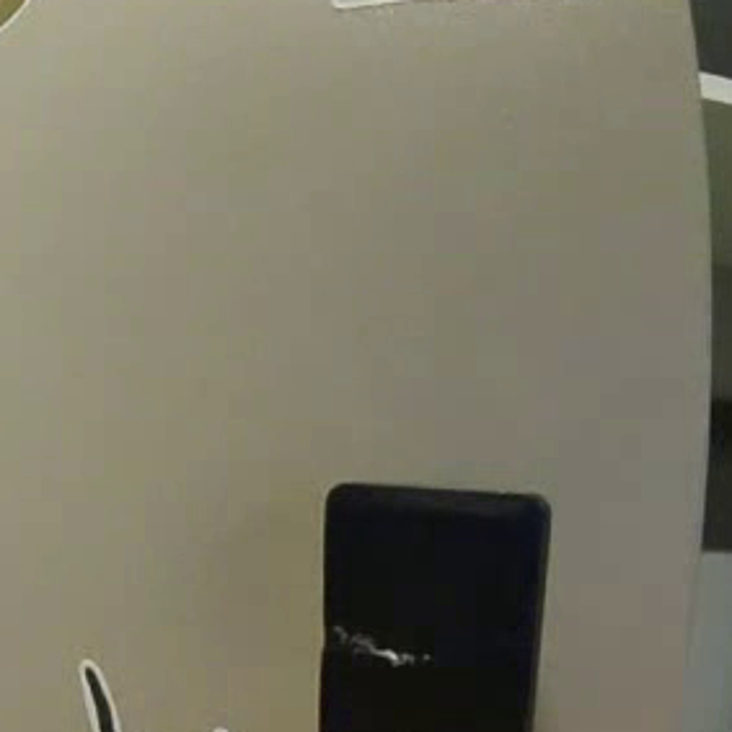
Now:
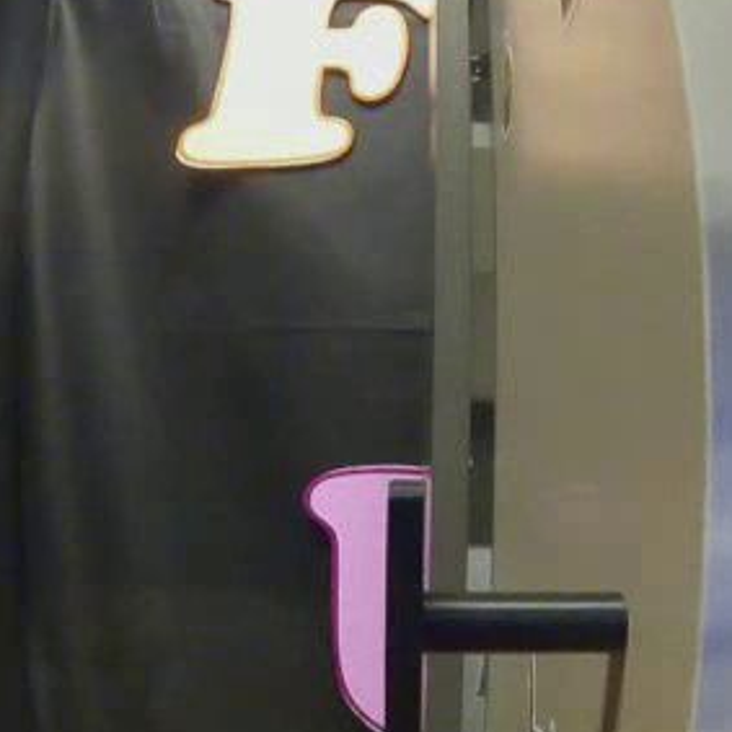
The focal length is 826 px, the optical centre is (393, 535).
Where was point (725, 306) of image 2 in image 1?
moved
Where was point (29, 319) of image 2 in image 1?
out of view
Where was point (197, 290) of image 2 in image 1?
out of view
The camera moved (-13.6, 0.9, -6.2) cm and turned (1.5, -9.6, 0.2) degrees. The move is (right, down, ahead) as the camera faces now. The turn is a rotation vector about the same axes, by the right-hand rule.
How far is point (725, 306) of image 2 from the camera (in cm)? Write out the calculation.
Same point in image 1: it moved, so can't triangulate
Depth by eye ≈ 8.8 cm
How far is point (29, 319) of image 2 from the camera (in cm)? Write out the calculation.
Same point in image 1: out of view, so can't triangulate
Depth by eye ≈ 60.4 cm
